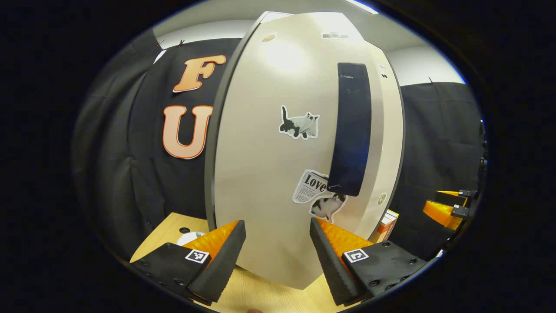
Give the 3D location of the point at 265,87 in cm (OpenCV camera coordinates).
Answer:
(-2.3, -14.7, 22.3)

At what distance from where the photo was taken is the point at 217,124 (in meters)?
0.236

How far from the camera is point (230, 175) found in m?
0.246

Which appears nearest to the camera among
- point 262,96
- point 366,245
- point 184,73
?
point 366,245

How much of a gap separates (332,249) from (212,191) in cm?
24.5

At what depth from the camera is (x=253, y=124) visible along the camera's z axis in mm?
232

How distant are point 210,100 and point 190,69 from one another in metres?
0.347

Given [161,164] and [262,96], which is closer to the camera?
[262,96]

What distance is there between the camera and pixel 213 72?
614mm

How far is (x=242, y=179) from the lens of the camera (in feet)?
0.798

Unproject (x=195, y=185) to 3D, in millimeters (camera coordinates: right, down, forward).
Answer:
(-478, 181, 698)

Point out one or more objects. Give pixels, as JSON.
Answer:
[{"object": "cat", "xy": [299, 124]}]

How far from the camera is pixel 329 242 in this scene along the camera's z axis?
0.088 m

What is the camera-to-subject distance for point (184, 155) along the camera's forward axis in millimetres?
647

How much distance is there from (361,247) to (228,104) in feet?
0.975

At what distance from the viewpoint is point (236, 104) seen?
0.233 m

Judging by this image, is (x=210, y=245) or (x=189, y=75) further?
(x=189, y=75)

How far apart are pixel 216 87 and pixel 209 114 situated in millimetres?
191
